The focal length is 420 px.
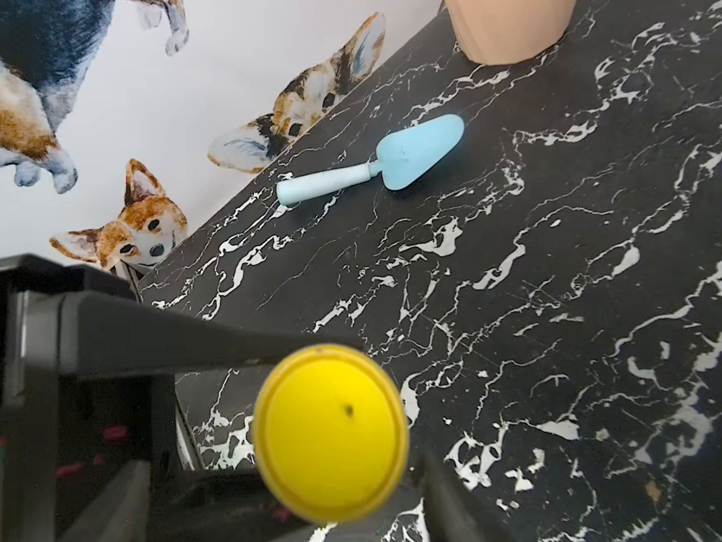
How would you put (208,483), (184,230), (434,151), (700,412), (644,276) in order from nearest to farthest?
1. (208,483)
2. (700,412)
3. (644,276)
4. (434,151)
5. (184,230)

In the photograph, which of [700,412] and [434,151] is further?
[434,151]

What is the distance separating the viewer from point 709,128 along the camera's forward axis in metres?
0.374

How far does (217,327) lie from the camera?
101 millimetres

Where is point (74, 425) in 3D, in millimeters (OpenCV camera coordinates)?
(-72, 36, 96)

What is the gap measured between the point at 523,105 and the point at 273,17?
0.283 m

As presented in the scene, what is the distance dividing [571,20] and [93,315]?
53.3cm

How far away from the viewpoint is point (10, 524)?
8.3 cm

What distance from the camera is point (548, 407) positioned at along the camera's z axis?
1.048 feet

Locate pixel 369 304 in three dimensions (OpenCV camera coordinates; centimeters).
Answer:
(0.4, 2.8, 38.9)

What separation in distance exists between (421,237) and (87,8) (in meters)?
0.371

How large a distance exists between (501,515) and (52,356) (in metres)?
0.293

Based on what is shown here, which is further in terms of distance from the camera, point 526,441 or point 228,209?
point 228,209

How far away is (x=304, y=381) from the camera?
0.093 meters

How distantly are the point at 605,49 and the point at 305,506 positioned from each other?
0.489 metres

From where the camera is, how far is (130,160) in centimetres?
44.5

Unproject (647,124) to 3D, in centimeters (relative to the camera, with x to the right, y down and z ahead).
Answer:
(23.4, -11.6, 39.1)

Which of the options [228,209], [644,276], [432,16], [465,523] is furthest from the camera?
[432,16]

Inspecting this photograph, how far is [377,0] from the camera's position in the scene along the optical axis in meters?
0.525

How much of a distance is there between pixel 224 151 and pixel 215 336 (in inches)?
18.58

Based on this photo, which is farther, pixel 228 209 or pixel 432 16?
pixel 432 16

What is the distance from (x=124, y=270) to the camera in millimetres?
509

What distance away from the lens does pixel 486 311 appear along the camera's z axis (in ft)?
1.177
